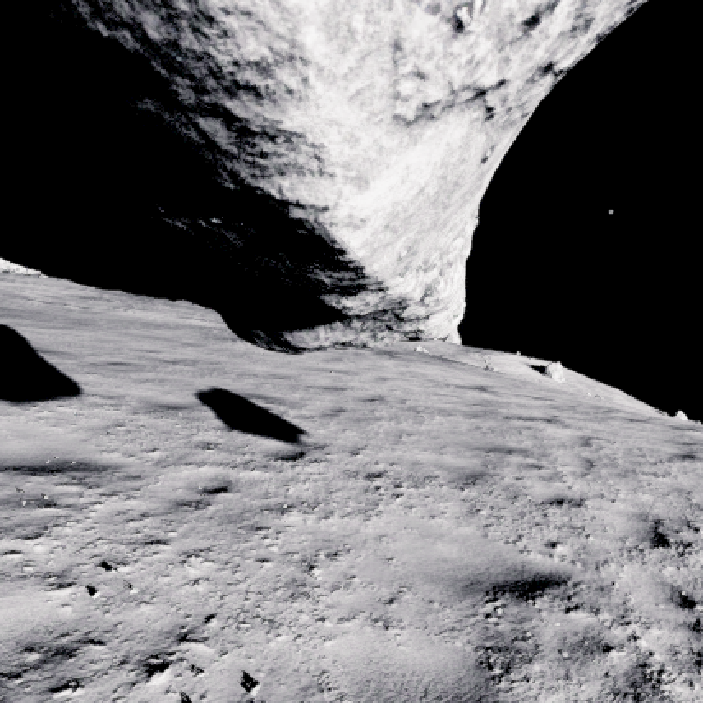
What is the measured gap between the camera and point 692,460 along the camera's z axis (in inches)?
361

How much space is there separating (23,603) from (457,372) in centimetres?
1582

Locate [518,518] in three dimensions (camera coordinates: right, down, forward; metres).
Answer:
(1.74, 1.75, 5.17)

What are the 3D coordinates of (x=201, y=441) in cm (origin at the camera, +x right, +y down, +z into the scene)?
(-170, 107, 611)

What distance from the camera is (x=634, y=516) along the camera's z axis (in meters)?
5.74

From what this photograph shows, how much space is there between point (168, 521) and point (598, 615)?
10.9ft

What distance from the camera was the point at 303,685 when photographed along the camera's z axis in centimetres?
249

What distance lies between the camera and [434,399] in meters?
11.4

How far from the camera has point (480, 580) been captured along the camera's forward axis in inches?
149

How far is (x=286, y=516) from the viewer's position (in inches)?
175

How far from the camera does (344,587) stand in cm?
345

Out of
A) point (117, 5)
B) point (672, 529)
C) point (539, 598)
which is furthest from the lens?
point (672, 529)

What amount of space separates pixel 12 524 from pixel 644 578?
4963 millimetres

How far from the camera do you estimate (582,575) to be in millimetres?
4082

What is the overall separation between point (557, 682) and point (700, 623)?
5.58 ft

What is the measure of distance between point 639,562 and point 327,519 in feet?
9.64

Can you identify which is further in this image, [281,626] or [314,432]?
[314,432]

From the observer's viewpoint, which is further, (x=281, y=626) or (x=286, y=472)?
(x=286, y=472)

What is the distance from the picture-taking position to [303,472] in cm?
561

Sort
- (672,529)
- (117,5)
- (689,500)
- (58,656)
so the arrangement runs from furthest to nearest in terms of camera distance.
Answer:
(689,500)
(672,529)
(58,656)
(117,5)

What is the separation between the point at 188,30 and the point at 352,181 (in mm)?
263

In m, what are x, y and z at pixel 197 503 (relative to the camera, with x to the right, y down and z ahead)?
(-1.29, 1.32, 4.46)

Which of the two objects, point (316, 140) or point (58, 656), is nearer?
point (316, 140)
